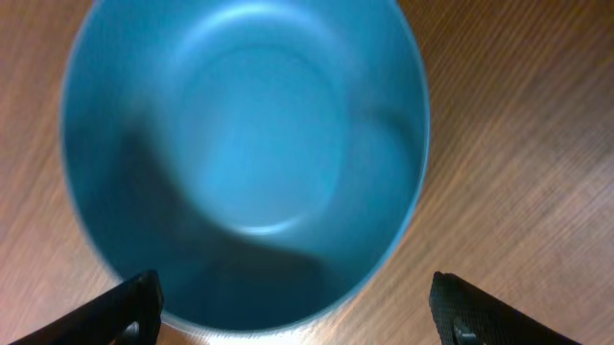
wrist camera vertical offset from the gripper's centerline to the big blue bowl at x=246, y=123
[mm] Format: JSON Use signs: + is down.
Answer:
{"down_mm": -17}
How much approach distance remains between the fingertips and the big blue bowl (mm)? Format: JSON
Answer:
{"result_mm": 119}
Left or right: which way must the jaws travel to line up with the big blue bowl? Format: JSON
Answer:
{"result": "left"}
